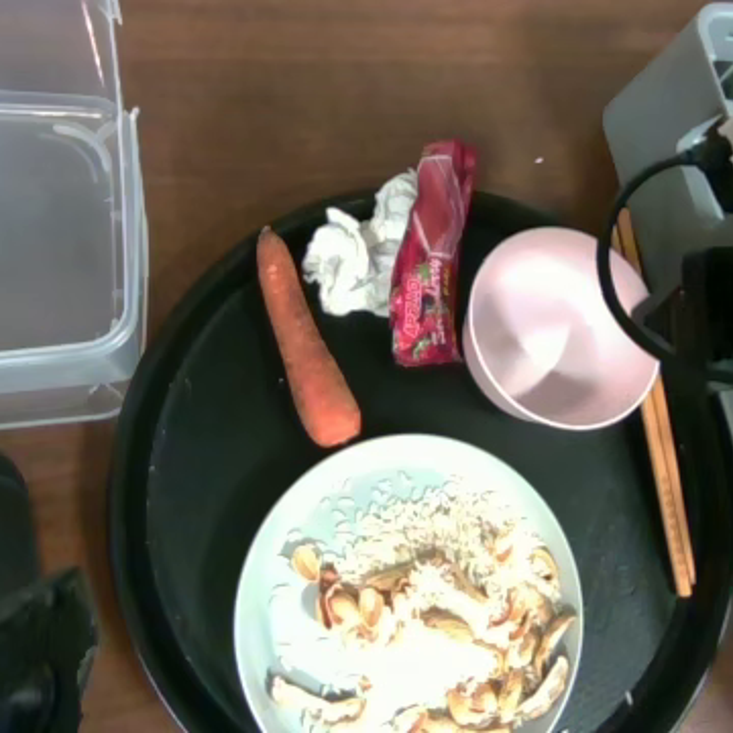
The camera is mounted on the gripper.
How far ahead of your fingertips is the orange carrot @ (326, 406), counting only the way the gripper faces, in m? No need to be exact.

It's 0.24m.

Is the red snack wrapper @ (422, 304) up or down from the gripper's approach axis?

It's down.

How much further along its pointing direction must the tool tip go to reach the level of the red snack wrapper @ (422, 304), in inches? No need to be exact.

Around 11in to go.

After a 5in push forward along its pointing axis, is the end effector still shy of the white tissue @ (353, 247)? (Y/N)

Y

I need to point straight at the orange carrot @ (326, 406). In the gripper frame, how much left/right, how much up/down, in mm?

Move 50mm to the left and 100mm down.

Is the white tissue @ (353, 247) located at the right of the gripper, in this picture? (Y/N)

N

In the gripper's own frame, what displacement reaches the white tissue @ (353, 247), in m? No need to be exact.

Move 0.04m to the left, 0.03m down and 0.30m forward.

